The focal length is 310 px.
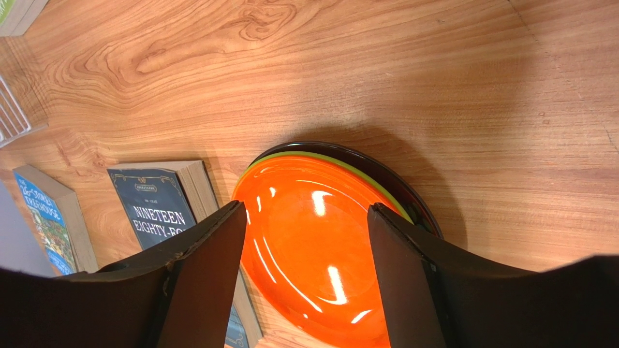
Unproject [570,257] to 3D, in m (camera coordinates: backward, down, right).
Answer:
(-0.160, 0.044, 0.137)

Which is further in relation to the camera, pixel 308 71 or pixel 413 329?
pixel 308 71

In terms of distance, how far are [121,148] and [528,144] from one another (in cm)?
36.2

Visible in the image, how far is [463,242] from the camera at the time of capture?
0.186 meters

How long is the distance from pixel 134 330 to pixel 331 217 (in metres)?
0.147

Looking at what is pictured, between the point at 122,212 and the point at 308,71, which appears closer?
the point at 308,71

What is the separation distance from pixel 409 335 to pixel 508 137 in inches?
4.54

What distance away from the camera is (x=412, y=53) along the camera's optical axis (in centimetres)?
16.0

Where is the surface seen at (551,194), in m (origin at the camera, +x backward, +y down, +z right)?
(-0.153, 0.011, 0.122)

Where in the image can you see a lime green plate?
(362, 175)

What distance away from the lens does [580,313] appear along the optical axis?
3.7cm

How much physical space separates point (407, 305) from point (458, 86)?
0.115 m

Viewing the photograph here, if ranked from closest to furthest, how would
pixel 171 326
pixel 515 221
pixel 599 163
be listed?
1. pixel 171 326
2. pixel 599 163
3. pixel 515 221

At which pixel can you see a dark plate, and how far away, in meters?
(407, 188), 0.170 meters

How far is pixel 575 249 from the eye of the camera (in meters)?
0.157

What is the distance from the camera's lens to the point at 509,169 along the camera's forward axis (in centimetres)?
15.8

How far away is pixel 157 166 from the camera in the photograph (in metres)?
0.285

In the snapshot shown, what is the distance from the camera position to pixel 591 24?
123 mm

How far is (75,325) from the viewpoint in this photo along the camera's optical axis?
0.048 m
